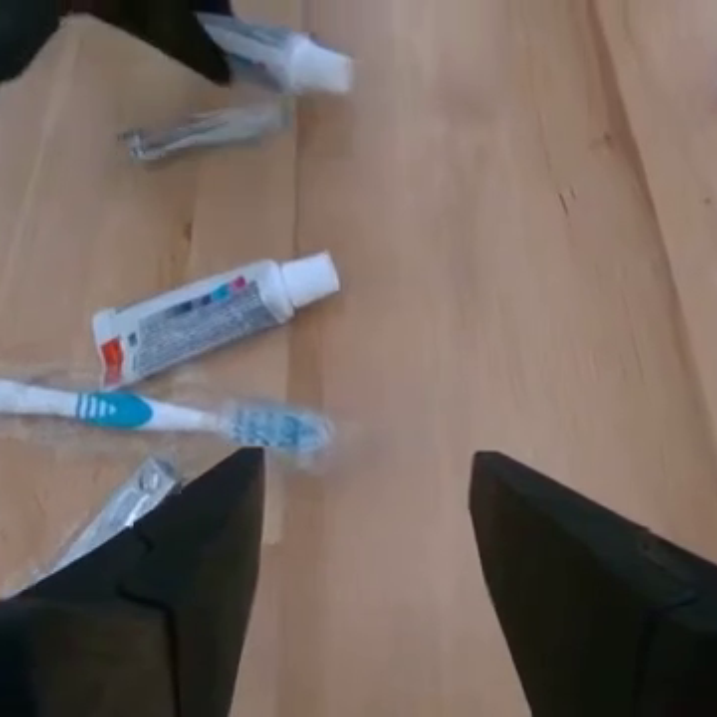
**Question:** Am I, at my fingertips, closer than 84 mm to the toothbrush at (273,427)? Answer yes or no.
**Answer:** No.

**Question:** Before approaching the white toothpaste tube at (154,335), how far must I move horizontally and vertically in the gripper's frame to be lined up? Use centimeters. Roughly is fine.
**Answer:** Left: 7 cm, down: 2 cm.

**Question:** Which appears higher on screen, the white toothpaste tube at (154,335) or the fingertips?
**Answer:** The white toothpaste tube at (154,335).

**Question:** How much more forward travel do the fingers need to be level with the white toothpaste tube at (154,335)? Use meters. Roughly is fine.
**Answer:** 0.14 m.

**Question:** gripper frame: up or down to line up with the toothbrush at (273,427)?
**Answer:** Down.

